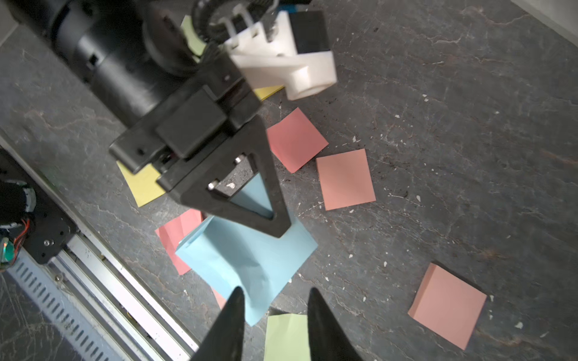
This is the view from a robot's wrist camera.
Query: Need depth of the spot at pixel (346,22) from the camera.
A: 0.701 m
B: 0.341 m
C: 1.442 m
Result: B
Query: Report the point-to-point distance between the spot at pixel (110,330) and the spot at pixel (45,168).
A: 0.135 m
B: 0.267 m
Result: B
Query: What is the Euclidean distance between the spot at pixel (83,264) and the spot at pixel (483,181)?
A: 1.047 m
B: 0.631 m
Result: B
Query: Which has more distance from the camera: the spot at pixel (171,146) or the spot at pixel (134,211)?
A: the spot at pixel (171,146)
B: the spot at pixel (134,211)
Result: B
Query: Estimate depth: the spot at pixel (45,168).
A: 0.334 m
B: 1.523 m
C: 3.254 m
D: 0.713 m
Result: A
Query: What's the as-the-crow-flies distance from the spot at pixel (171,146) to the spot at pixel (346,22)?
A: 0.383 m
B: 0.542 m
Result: A
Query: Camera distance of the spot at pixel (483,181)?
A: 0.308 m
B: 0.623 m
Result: A
